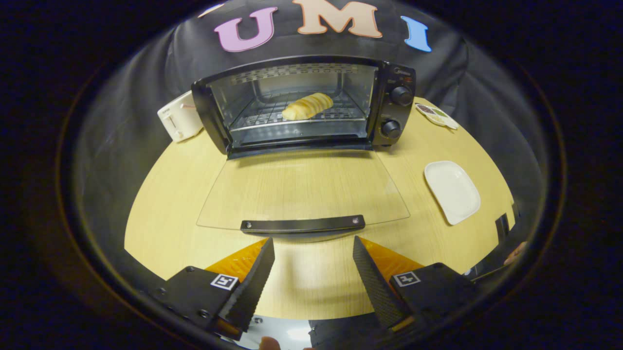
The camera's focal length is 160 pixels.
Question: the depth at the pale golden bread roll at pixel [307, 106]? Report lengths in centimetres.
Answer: Approximately 21.7 centimetres

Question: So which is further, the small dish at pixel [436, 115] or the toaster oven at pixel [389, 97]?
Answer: The small dish

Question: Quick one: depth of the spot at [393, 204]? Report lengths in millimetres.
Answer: Approximately 219 millimetres

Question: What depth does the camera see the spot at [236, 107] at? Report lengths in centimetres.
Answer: Approximately 25.5 centimetres

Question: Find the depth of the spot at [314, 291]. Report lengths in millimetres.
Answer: Approximately 149 millimetres

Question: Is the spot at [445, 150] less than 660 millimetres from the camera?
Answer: Yes

